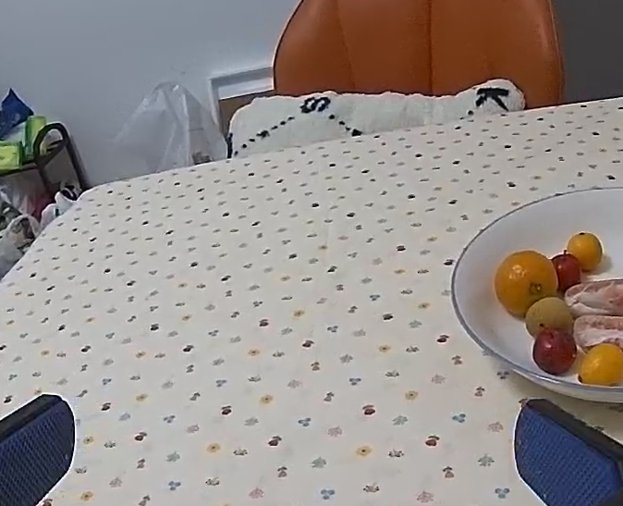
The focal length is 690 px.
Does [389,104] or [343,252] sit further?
[389,104]

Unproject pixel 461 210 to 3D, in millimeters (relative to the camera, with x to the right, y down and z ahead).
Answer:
(125, -35, 564)

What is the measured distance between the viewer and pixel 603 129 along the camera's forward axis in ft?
2.065

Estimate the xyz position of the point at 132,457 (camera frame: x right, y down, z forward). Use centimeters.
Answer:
(-10.8, 12.4, 39.6)

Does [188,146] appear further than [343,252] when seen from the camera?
Yes

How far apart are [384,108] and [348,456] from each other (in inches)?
27.53

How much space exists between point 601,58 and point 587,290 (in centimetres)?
170.5

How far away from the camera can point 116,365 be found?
0.480 meters

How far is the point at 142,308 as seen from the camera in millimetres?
542

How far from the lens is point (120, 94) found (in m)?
2.045

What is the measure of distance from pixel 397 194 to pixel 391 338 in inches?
8.02

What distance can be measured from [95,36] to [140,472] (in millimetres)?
1839

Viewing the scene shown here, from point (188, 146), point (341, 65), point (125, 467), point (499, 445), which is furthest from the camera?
point (188, 146)

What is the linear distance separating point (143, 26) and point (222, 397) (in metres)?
1.738

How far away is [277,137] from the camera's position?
1029 mm

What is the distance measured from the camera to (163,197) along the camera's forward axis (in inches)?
28.64

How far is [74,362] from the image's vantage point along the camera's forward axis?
495mm

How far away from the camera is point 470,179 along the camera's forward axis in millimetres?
609

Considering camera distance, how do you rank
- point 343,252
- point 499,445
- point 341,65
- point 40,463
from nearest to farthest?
point 40,463 < point 499,445 < point 343,252 < point 341,65

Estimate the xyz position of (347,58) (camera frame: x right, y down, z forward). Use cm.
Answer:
(5.8, -31.0, 107.3)

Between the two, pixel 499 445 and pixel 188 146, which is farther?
pixel 188 146

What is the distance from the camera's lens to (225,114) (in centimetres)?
197.3

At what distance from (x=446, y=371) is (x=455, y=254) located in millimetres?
130
